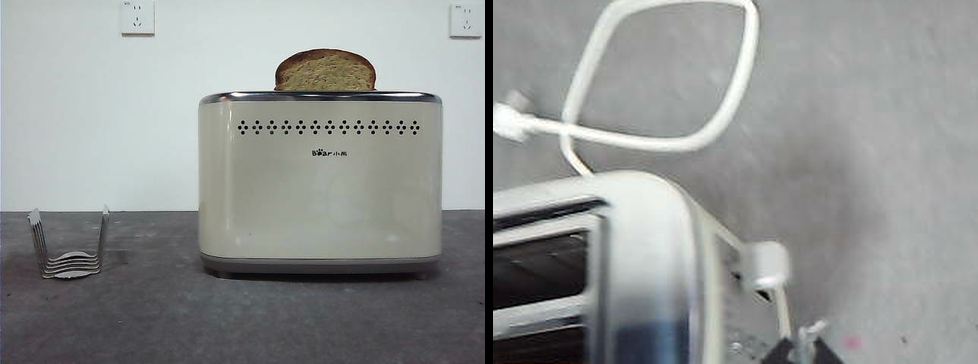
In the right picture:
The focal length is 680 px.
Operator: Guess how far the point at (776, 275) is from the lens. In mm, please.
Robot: 371mm
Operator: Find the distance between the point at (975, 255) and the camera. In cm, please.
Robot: 46.5cm
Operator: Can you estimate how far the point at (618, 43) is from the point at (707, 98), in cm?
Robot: 11.9cm
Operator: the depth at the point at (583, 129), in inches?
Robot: 24.9in
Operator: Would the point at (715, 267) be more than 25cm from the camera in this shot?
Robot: Yes
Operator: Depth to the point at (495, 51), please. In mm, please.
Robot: 716mm
